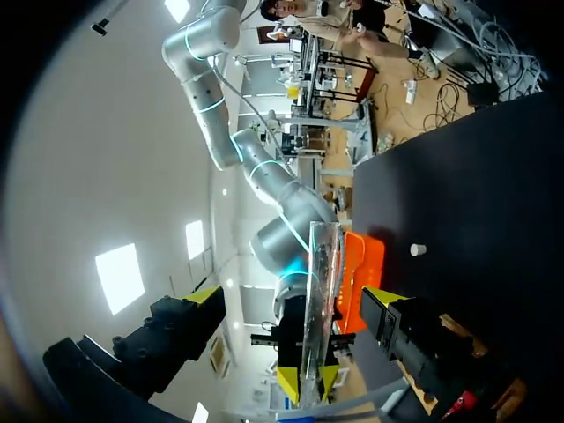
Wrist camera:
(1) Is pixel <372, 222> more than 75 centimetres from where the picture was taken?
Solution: No.
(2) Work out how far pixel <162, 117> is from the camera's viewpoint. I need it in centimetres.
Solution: 174.8 centimetres.
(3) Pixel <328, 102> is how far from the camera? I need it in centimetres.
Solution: 390.9 centimetres.
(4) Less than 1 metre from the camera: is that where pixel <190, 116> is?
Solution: No.
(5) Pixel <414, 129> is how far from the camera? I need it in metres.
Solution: 1.133 metres.
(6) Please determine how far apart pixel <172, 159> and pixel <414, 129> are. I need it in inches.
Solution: 114.1 inches.
